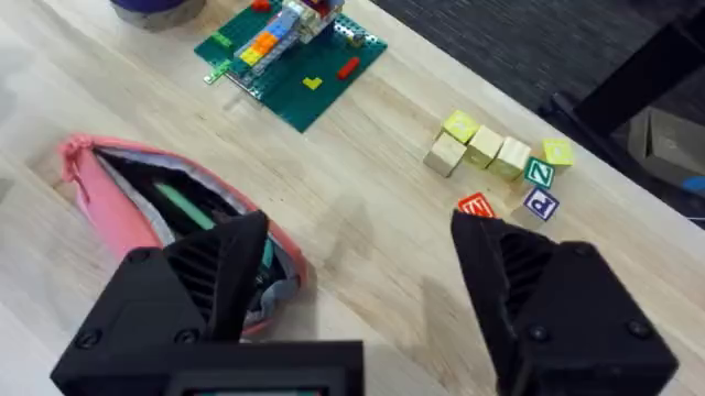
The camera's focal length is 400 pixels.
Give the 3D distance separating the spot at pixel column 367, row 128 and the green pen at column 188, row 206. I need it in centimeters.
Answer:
About 20.2 centimetres
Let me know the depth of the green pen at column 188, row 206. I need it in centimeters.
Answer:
About 35.8 centimetres
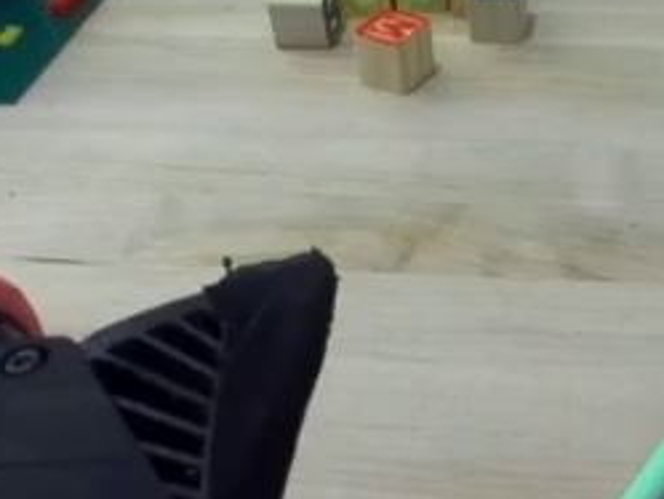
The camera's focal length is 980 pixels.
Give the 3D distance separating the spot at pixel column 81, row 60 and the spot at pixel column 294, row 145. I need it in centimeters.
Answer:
About 15.6 centimetres
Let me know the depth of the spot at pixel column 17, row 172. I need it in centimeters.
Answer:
About 50.3 centimetres
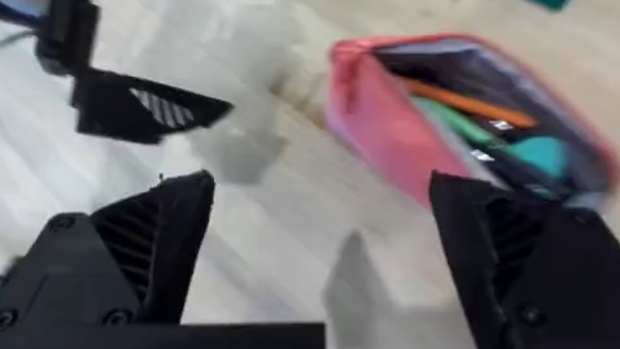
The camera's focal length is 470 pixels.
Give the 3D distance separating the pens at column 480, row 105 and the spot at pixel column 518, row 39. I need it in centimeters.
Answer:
About 9.0 centimetres
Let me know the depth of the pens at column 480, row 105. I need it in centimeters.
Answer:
About 36.0 centimetres
